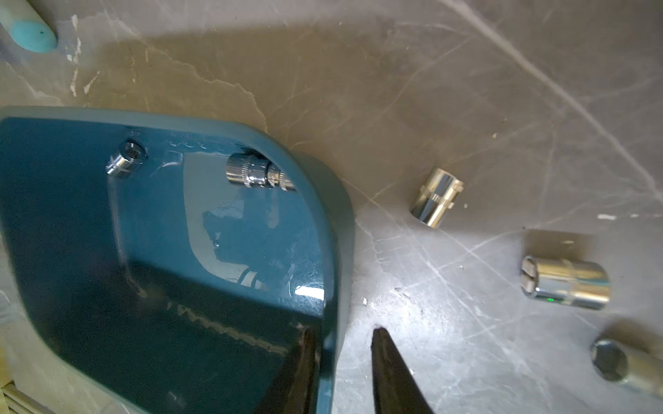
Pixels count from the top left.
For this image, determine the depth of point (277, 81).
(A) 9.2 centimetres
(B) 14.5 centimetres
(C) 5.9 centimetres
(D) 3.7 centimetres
(B) 14.5 centimetres

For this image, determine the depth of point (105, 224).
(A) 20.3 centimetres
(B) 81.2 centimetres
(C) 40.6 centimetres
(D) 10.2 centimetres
(A) 20.3 centimetres

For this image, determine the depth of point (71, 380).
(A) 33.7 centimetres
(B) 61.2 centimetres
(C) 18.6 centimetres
(A) 33.7 centimetres

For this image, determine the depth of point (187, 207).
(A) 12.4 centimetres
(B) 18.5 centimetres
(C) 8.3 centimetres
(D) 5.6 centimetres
(B) 18.5 centimetres

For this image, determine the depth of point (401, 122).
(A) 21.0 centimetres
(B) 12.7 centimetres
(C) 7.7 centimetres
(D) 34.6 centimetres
(B) 12.7 centimetres

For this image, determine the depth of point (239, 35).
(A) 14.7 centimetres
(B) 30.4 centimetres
(A) 14.7 centimetres

